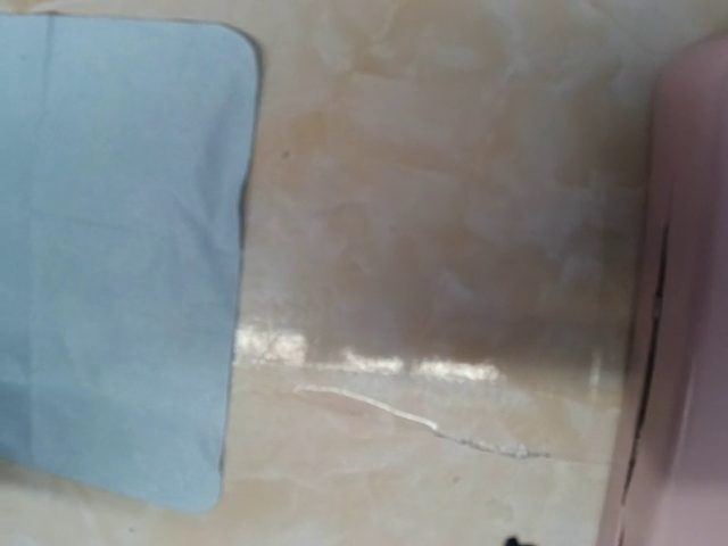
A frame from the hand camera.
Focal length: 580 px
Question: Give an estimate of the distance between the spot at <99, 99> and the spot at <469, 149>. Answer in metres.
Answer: 0.09 m

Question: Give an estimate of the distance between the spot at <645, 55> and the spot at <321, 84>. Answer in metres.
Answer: 0.08 m

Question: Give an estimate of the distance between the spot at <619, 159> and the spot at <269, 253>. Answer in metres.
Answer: 0.09 m

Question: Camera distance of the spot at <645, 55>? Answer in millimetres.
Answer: 128 mm

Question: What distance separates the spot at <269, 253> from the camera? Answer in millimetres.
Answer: 147 mm

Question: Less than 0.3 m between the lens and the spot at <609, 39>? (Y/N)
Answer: Y

